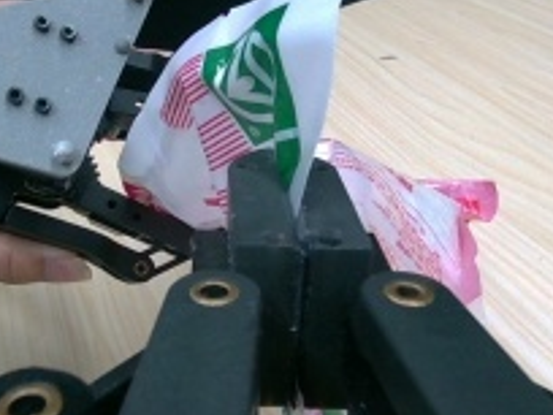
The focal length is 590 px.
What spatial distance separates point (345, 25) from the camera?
57.5 cm

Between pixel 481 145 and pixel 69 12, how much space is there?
34.6 centimetres

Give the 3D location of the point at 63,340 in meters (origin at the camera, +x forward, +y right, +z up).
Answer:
(0.334, -0.122, -0.076)

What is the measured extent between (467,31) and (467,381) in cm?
53.9

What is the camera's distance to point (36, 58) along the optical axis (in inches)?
5.47

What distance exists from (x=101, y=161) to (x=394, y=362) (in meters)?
0.415

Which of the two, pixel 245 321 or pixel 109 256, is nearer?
pixel 245 321

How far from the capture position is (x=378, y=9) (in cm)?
59.0

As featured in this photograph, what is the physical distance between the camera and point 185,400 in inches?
2.23

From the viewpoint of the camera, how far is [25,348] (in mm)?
331

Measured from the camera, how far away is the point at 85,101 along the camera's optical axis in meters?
0.144

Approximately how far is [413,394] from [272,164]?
0.196 feet

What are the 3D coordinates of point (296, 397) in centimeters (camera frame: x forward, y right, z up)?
(8.7, 0.3, -2.7)

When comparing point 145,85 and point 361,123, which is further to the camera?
point 361,123

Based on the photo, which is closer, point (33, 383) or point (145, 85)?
point (33, 383)

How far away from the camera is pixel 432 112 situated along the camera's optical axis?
18.08 inches

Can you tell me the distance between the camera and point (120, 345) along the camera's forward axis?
32.9cm

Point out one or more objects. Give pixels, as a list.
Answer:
- plastic bag [237,109]
